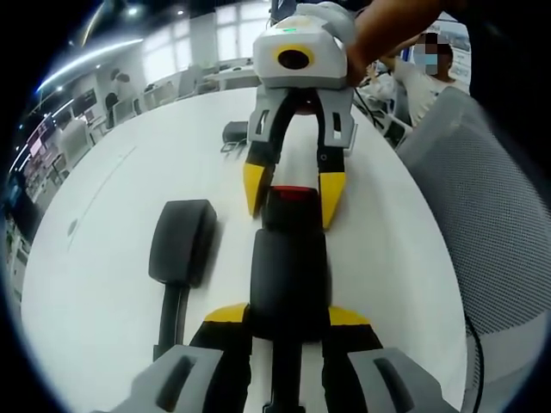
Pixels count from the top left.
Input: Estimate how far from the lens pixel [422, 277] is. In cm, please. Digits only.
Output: 13.4
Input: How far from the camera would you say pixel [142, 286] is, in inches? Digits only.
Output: 5.0
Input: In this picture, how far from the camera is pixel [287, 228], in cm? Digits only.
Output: 14.7
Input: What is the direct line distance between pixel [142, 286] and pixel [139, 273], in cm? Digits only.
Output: 1.6
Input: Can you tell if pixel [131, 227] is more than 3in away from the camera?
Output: Yes.
